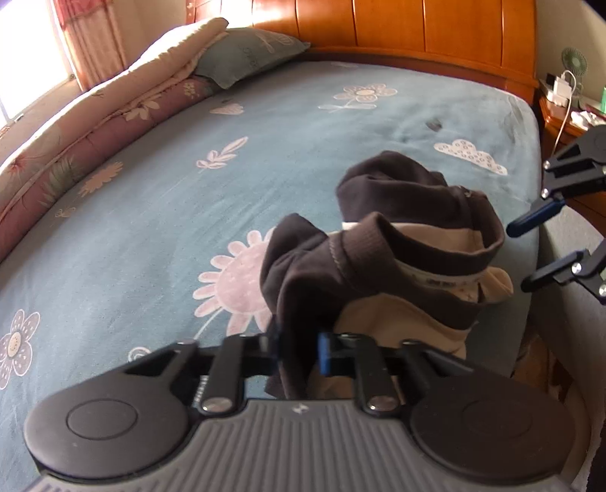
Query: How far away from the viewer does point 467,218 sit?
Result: 6.9 inches
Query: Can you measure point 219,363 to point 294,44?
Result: 46.1 inches
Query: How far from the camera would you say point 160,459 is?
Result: 1.5 inches
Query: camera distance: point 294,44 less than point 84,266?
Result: No
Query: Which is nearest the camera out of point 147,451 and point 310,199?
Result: Point 147,451
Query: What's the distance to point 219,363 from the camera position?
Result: 3.2 inches
